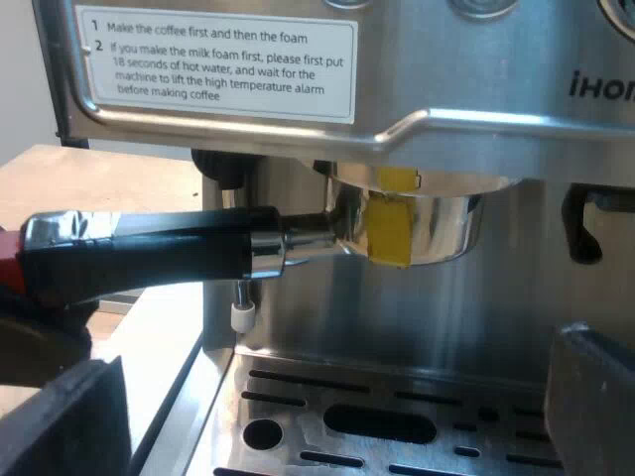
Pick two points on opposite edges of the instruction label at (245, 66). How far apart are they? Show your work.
Real size ≈ 7.1 cm
Edges: (83, 56), (355, 73)
Apparent size = √((355 − 83)² + (73 − 56)²) = 273 px
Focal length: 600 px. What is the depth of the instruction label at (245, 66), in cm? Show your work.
Distance = focal length × real size ÷ apparent size = 600 × 7.1 ÷ 273 = 15.6 cm
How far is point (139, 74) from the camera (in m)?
0.158
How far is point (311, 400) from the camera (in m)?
0.316
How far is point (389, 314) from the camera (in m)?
0.328
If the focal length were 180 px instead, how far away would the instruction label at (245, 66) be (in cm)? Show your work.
Distance = focal length × real size ÷ apparent size = 180 × 7.1 ÷ 273 = 4.7 cm
